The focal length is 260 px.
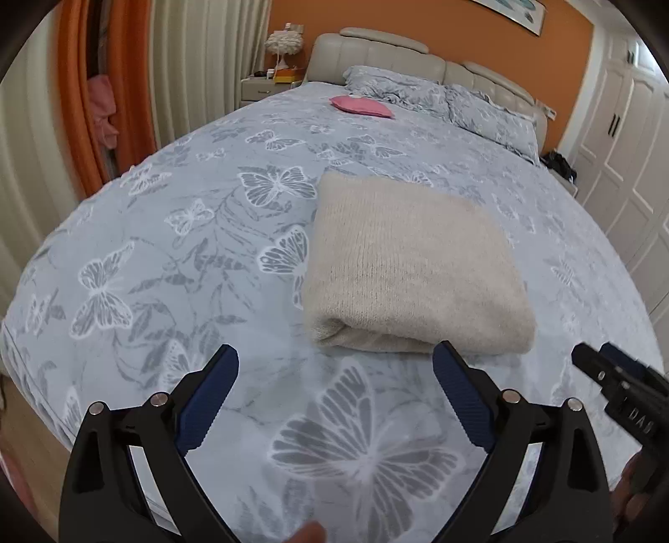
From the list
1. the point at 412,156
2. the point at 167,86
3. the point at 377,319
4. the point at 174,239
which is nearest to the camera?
the point at 377,319

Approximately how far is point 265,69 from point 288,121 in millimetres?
1707

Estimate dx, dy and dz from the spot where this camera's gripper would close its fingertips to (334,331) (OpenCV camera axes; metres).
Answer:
(0.002, 0.012, 0.067)

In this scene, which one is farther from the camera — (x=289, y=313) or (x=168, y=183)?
(x=168, y=183)

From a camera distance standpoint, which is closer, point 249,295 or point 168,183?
point 249,295

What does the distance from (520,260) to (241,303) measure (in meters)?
0.446

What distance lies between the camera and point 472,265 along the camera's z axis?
0.225 meters

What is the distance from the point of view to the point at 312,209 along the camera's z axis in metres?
0.354

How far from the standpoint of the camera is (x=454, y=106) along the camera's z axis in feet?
3.712

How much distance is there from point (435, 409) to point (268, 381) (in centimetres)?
14.7

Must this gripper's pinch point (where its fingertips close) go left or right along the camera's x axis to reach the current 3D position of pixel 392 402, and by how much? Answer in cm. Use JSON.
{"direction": "right", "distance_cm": 5.1}

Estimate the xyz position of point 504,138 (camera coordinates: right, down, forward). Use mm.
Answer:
(1005, -779, 1106)

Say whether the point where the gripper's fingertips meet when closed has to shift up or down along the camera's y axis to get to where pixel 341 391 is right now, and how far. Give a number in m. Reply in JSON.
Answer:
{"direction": "down", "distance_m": 0.063}

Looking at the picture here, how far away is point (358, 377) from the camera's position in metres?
0.205

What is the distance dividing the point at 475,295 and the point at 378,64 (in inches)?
70.25

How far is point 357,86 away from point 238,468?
5.402 feet

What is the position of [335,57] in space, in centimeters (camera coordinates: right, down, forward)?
(2.1, -147.1, 131.0)

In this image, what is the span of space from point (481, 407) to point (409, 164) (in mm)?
575

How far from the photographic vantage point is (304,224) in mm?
325

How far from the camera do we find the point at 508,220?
461 millimetres

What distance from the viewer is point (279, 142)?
52.1 cm

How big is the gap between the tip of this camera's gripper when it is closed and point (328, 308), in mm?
55

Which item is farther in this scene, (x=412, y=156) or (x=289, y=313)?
(x=412, y=156)

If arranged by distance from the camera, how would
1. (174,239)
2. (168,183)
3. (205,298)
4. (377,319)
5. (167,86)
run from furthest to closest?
(167,86) > (168,183) > (174,239) > (205,298) > (377,319)

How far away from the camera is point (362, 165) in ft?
1.601

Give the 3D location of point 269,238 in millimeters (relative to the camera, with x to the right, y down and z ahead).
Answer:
(-75, -39, 299)

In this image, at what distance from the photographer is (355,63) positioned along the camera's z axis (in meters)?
1.309
